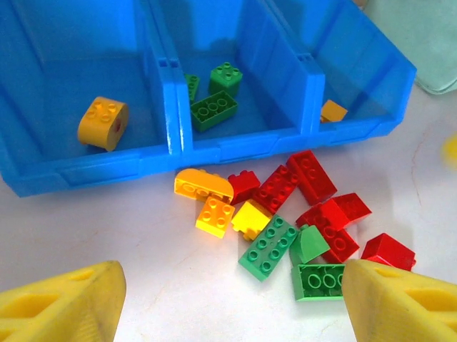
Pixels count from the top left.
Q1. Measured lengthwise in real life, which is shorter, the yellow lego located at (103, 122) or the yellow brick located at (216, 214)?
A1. the yellow brick

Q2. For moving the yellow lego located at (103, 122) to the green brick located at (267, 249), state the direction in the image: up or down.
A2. down

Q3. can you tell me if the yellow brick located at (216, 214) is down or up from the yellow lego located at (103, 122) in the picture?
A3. down

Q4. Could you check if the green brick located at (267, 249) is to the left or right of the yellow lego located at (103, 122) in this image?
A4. right

